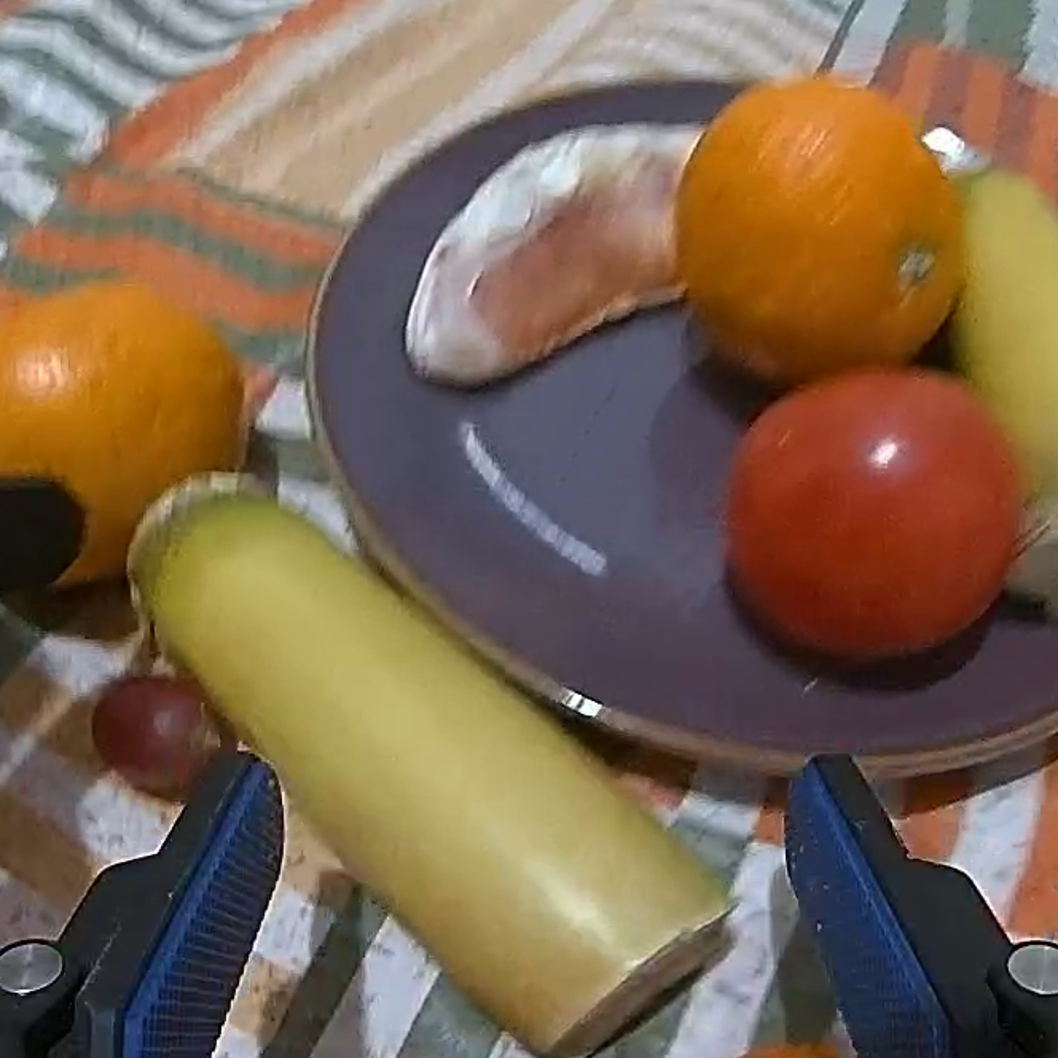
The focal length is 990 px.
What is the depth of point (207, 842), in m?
0.10
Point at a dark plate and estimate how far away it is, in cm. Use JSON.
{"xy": [552, 510], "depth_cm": 18.7}
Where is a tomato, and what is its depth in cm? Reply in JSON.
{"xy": [878, 496], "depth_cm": 14.1}
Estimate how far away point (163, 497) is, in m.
0.17
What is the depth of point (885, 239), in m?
0.17
